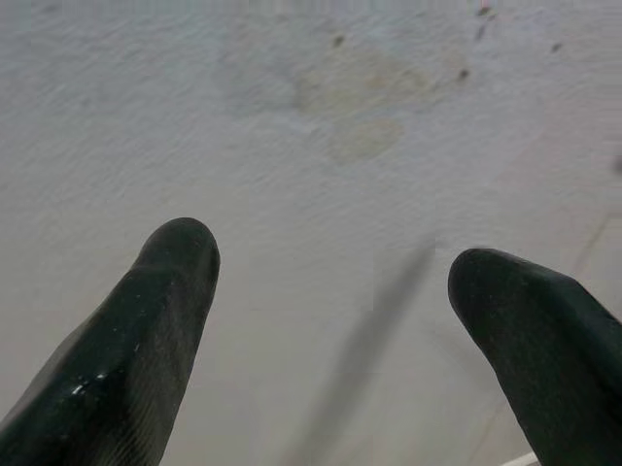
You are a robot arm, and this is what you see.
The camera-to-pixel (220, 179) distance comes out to 7 inches.
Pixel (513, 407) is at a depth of 3 inches.
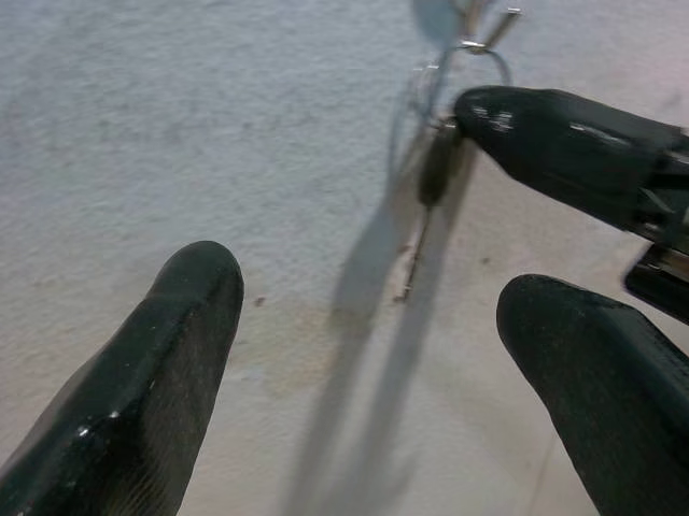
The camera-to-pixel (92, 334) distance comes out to 6 inches.
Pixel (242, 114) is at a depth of 5 inches.
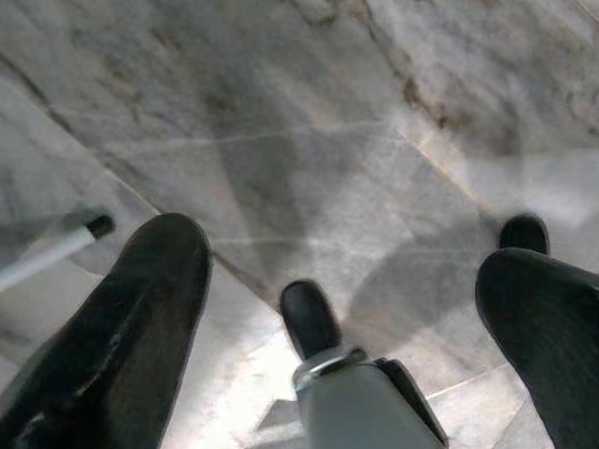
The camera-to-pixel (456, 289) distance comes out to 26 inches.
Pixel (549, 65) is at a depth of 25 inches.
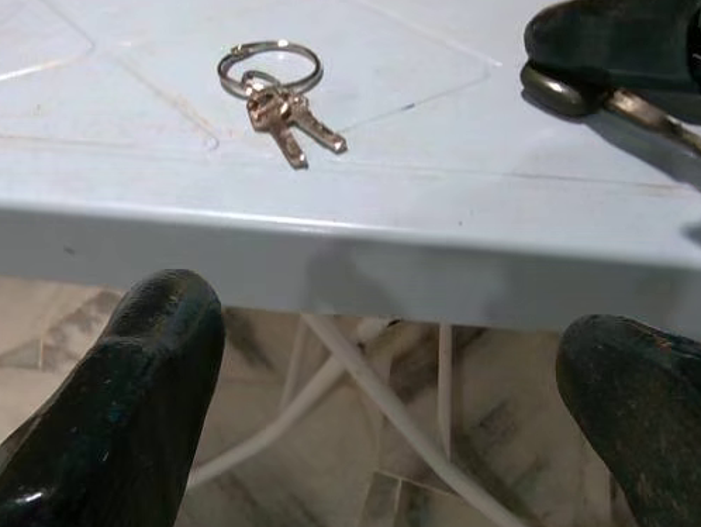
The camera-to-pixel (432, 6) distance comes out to 11 inches.
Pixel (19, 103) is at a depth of 9 inches.
